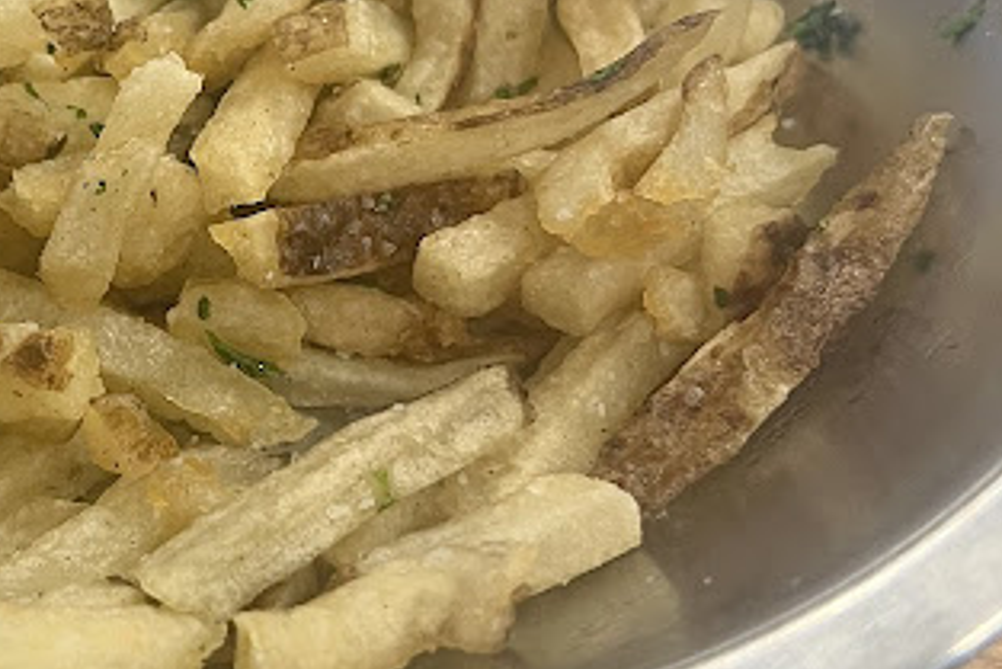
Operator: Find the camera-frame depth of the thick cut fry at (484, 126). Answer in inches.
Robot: 13.6
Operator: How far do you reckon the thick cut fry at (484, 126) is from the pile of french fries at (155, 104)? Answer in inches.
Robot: 1.6
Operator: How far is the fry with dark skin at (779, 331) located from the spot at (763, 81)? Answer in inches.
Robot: 1.9
